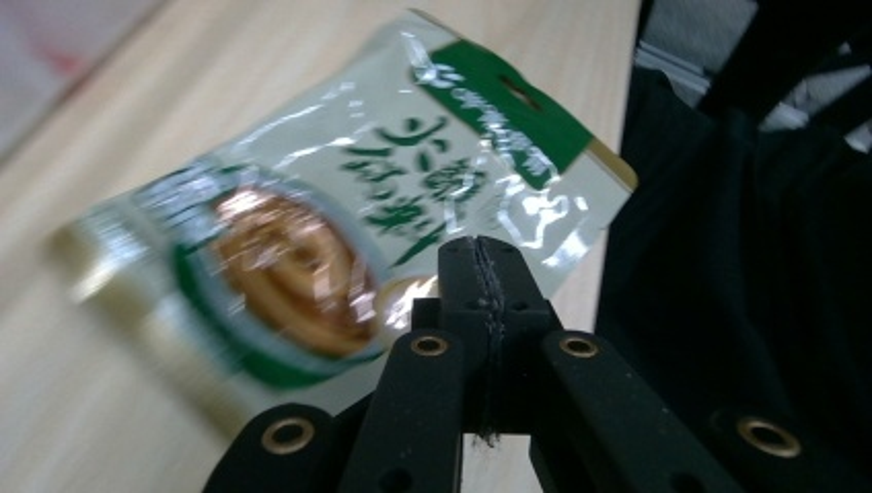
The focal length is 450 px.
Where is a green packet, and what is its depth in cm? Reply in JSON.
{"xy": [251, 263], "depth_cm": 12.6}
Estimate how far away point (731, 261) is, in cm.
23.8
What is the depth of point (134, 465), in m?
0.116
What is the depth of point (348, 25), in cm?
19.8
